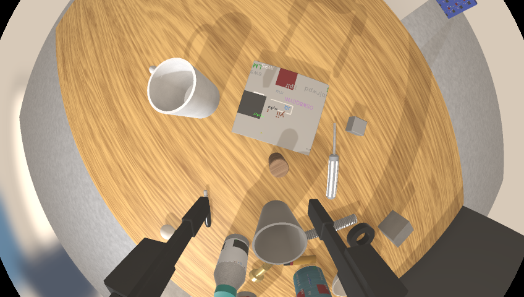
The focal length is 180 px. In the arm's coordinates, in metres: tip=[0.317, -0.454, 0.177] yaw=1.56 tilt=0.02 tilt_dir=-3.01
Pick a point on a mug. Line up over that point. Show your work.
Mug: pixel (178, 88)
Spot straight below the gripper: (260, 170)
Error right in the image ≈ -0.127 m
Error up in the image ≈ 0.130 m
Image right, in the arm's axes = (cos(yaw), sin(yaw)) = (cos(1.56), sin(1.56)) = (0.011, 1.000)
Image up, in the arm's axes = (-sin(yaw), cos(yaw)) = (-1.000, 0.011)
Move = error right × image right + error up × image up = -0.127 × (0.011, 1.000) + 0.130 × (-1.000, 0.011) = (-0.131, -0.126) m
Target = tip + move = (0.317, -0.454) + (-0.131, -0.126) = (0.186, -0.580) m
Length of the move = √((-0.131)² + (-0.126)²) = 0.182 m
Already lined up (within 0.02 m)? 0.182 ≥ 0.02, so no
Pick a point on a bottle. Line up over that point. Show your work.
Bottle: pixel (231, 266)
Spot straight below the gripper: (260, 170)
Error right in the image ≈ -0.040 m
Error up in the image ≈ -0.123 m
Image right, in the arm's axes = (cos(yaw), sin(yaw)) = (cos(1.56), sin(1.56)) = (0.011, 1.000)
Image up, in the arm's axes = (-sin(yaw), cos(yaw)) = (-1.000, 0.011)
Move = error right × image right + error up × image up = -0.040 × (0.011, 1.000) + (-0.123) × (-1.000, 0.011) = (0.123, -0.041) m
Target = tip + move = (0.317, -0.454) + (0.123, -0.041) = (0.440, -0.495) m
Length of the move = √(0.123² + (-0.041)²) = 0.130 m
Already lined up (within 0.02 m)? 0.130 ≥ 0.02, so no
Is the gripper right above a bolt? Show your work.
Bolt: pixel (337, 225)
Spot straight below the gripper: (260, 170)
Error right in the image ≈ 0.136 m
Error up in the image ≈ -0.097 m
Image right, in the arm's axes = (cos(yaw), sin(yaw)) = (cos(1.56), sin(1.56)) = (0.011, 1.000)
Image up, in the arm's axes = (-sin(yaw), cos(yaw)) = (-1.000, 0.011)
Move = error right × image right + error up × image up = 0.136 × (0.011, 1.000) + (-0.097) × (-1.000, 0.011) = (0.098, 0.135) m
Target = tip + move = (0.317, -0.454) + (0.098, 0.135) = (0.415, -0.319) m
Length of the move = √(0.098² + 0.135²) = 0.167 m
Lined up (within 0.02 m)? 0.167 ≥ 0.02, so no
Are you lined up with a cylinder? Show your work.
Cylinder: pixel (278, 165)
Spot straight below the gripper: (260, 170)
Error right in the image ≈ 0.023 m
Error up in the image ≈ 0.021 m
Image right, in the arm's axes = (cos(yaw), sin(yaw)) = (cos(1.56), sin(1.56)) = (0.011, 1.000)
Image up, in the arm's axes = (-sin(yaw), cos(yaw)) = (-1.000, 0.011)
Move = error right × image right + error up × image up = 0.023 × (0.011, 1.000) + 0.021 × (-1.000, 0.011) = (-0.021, 0.023) m
Target = tip + move = (0.317, -0.454) + (-0.021, 0.023) = (0.296, -0.431) m
Length of the move = √((-0.021)² + 0.023²) = 0.031 m
Lined up (within 0.02 m)? 0.031 ≥ 0.02, so no
